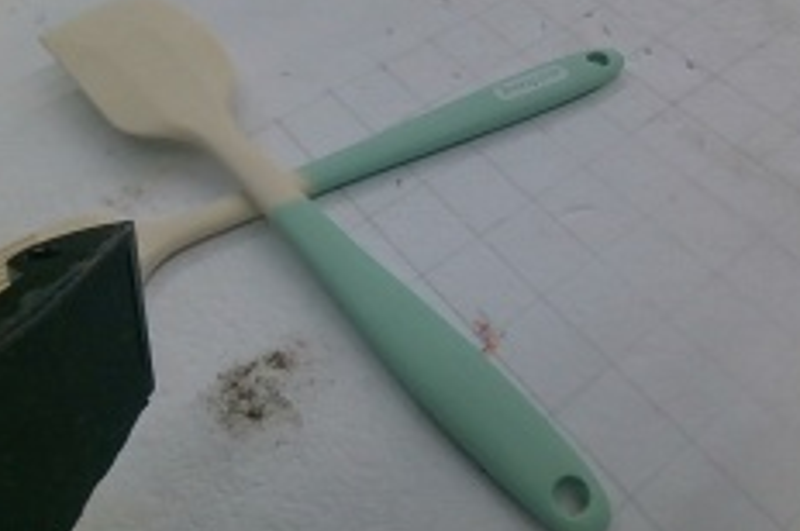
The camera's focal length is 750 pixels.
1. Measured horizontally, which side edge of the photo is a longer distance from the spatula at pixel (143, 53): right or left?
Right.
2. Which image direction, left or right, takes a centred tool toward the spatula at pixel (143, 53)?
Left.
